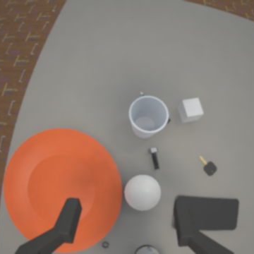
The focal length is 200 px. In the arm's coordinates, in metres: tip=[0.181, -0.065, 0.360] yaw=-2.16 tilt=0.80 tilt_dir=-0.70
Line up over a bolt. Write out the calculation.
Bolt: at (154, 156)
Spot straight below the gripper: (122, 196)
Offset right in the image ≈ 0.065 m
Offset up in the image ≈ 0.079 m
Image right, in the arm's axes = (cos(yaw), sin(yaw)) = (cos(-2.16), sin(-2.16)) = (-0.556, -0.831)
Image up, in the arm's axes = (-sin(yaw), cos(yaw)) = (0.831, -0.556)
Move = offset right × image right + offset up × image up = 0.065 × (-0.556, -0.831) + 0.079 × (0.831, -0.556) = (0.030, -0.098) m
Target = tip + move = (0.181, -0.065) + (0.030, -0.098) = (0.211, -0.163) m
Distance to move = √(0.030² + (-0.098)²) = 0.102 m
Lined up already (within 0.02 m)? 0.102 ≥ 0.02, so no
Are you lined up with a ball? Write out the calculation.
Ball: at (142, 192)
Spot straight below the gripper: (122, 196)
Offset right in the image ≈ 0.034 m
Offset up in the image ≈ 0.007 m
Image right, in the arm's axes = (cos(yaw), sin(yaw)) = (cos(-2.16), sin(-2.16)) = (-0.556, -0.831)
Image up, in the arm's axes = (-sin(yaw), cos(yaw)) = (0.831, -0.556)
Move = offset right × image right + offset up × image up = 0.034 × (-0.556, -0.831) + 0.007 × (0.831, -0.556) = (-0.013, -0.032) m
Target = tip + move = (0.181, -0.065) + (-0.013, -0.032) = (0.168, -0.097) m
Distance to move = √((-0.013)² + (-0.032)²) = 0.035 m
Lined up (within 0.02 m)? 0.035 ≥ 0.02, so no
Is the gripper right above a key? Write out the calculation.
Key: at (209, 167)
Spot straight below the gripper: (122, 196)
Offset right in the image ≈ 0.188 m
Offset up in the image ≈ 0.056 m
Image right, in the arm's axes = (cos(yaw), sin(yaw)) = (cos(-2.16), sin(-2.16)) = (-0.556, -0.831)
Image up, in the arm's axes = (-sin(yaw), cos(yaw)) = (0.831, -0.556)
Move = offset right × image right + offset up × image up = 0.188 × (-0.556, -0.831) + 0.056 × (0.831, -0.556) = (-0.058, -0.187) m
Target = tip + move = (0.181, -0.065) + (-0.058, -0.187) = (0.123, -0.252) m
Distance to move = √((-0.058)² + (-0.187)²) = 0.196 m
Lined up (within 0.02 m)? 0.196 ≥ 0.02, so no
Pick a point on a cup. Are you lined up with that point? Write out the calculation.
Cup: at (147, 116)
Spot straight below the gripper: (122, 196)
Offset right in the image ≈ 0.053 m
Offset up in the image ≈ 0.168 m
Image right, in the arm's axes = (cos(yaw), sin(yaw)) = (cos(-2.16), sin(-2.16)) = (-0.556, -0.831)
Image up, in the arm's axes = (-sin(yaw), cos(yaw)) = (0.831, -0.556)
Move = offset right × image right + offset up × image up = 0.053 × (-0.556, -0.831) + 0.168 × (0.831, -0.556) = (0.110, -0.137) m
Target = tip + move = (0.181, -0.065) + (0.110, -0.137) = (0.291, -0.202) m
Distance to move = √(0.110² + (-0.137)²) = 0.176 m
Lined up (within 0.02 m)? 0.176 ≥ 0.02, so no
